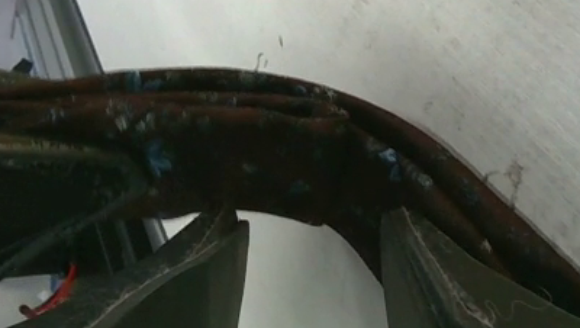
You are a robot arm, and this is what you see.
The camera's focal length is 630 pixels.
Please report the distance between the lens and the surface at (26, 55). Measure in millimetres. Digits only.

575

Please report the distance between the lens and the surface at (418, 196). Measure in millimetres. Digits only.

145

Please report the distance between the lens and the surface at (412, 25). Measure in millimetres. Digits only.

159

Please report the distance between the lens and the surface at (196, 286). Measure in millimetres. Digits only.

103

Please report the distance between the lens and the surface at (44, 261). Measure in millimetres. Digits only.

374

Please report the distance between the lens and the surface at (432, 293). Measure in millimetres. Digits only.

93

